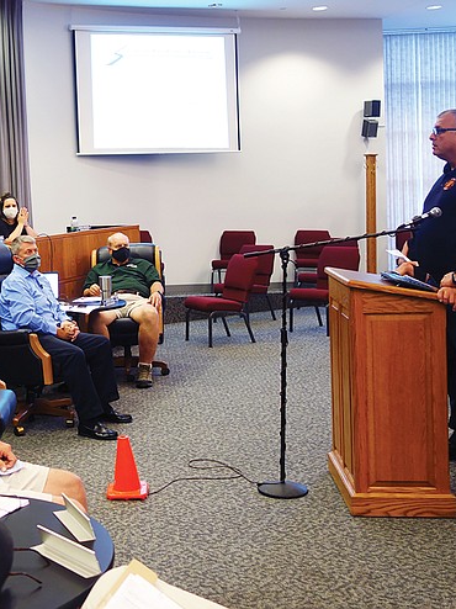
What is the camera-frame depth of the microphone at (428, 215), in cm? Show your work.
Edges: (410, 222), (441, 210)
Physical size across the view ≈ 14.1 cm
Apparent size = √((441 - 410)² + (222 - 210)²) = 33 px
Focal length ≈ 880 px
Distance = focal length × physical size / apparent size = 880 × 14.1 / 33 = 376.0 cm
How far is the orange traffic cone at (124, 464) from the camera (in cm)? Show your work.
Edges: (127, 435), (114, 500)
Physical size across the view ≈ 30.4 cm
Apparent size = √((127 - 114)² + (500 - 435)²) = 66 px
Distance = focal length × physical size / apparent size = 880 × 30.4 / 66 = 405.3 cm
